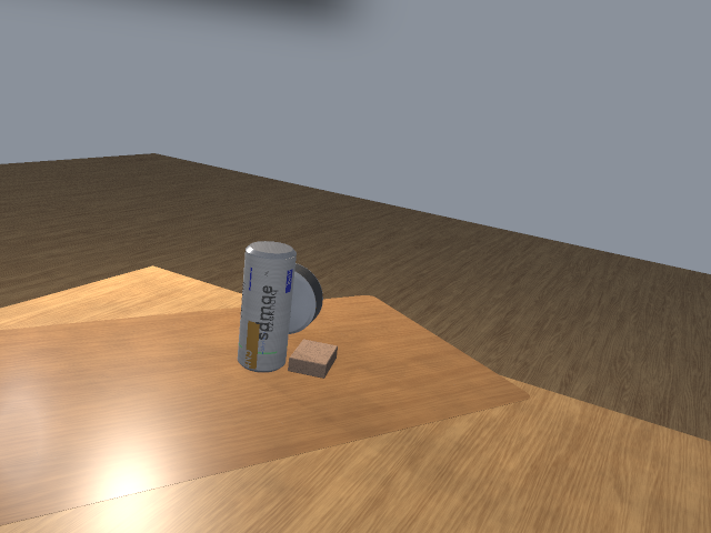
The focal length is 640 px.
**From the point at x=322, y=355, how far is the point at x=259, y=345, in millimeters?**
74 mm.

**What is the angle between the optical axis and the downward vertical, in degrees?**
73 degrees.

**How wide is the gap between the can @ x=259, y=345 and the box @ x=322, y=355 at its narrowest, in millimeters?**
6 mm.

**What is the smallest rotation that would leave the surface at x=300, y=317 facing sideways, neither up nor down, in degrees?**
0 degrees.

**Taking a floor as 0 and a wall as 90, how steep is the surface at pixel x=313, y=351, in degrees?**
0 degrees.

